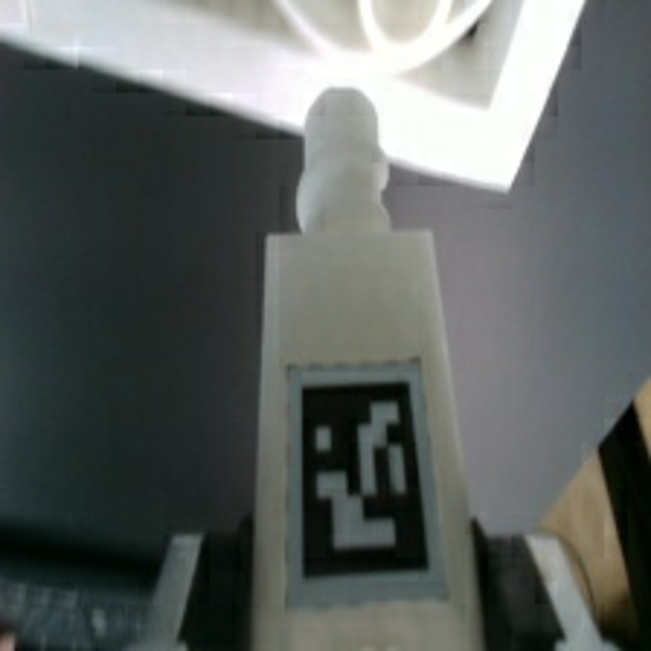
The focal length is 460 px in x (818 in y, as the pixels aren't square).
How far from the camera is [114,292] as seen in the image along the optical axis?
263 mm

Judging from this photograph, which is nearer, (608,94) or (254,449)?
(608,94)

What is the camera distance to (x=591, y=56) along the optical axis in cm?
19.8

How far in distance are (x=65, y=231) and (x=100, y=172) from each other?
3.5 centimetres

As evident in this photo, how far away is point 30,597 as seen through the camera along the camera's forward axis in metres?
0.404

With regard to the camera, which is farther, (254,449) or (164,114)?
(254,449)

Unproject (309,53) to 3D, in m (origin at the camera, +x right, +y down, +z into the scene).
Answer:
(-0.008, -0.055, 0.169)

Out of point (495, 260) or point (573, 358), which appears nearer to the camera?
point (495, 260)

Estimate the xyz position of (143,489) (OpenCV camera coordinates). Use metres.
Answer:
(-0.147, 0.075, 0.362)

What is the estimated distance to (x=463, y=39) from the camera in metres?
0.187

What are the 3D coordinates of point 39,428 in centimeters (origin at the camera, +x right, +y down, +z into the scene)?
(-20.5, 4.3, 32.5)

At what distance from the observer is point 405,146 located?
18.3 cm

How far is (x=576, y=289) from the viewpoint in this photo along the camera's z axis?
26.1cm

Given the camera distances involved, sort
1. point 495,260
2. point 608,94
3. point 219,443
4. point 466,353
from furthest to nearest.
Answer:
point 219,443 → point 466,353 → point 495,260 → point 608,94

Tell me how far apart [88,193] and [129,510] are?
19.6cm

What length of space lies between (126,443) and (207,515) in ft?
0.259

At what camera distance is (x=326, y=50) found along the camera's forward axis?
0.169 m

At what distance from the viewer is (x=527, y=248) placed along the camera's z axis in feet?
0.811

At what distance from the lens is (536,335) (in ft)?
0.915

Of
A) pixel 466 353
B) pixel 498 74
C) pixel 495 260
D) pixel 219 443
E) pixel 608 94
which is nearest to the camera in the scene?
pixel 498 74

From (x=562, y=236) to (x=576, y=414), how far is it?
10.4cm

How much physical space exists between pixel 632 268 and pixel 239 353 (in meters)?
0.227

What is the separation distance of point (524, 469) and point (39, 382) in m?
0.343
